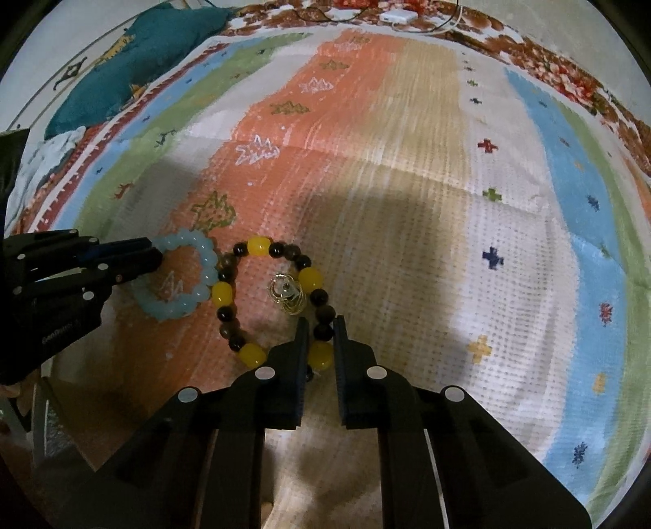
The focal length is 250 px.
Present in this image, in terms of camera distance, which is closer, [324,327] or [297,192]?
[324,327]

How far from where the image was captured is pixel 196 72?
0.322m

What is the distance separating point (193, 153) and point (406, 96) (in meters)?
0.225

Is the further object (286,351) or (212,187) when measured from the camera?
(212,187)

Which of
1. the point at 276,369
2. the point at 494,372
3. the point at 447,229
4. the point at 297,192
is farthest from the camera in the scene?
the point at 297,192

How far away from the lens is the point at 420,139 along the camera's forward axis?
0.589 feet

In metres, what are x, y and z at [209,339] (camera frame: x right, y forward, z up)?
(-0.066, 0.128, -0.042)

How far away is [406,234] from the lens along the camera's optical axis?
14.4 centimetres

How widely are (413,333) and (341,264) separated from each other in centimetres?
5.5

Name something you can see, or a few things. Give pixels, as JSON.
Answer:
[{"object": "blue bracelet", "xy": [205, 254]}]

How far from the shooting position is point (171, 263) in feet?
0.494

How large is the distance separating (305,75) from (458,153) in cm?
21.3

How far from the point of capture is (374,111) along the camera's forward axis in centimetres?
20.1

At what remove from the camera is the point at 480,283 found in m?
0.127

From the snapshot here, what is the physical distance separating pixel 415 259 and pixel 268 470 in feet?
0.473

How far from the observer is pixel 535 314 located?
0.111 metres

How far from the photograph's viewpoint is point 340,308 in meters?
0.131

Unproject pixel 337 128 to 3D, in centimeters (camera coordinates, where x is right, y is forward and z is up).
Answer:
(1.1, 19.1, 11.8)
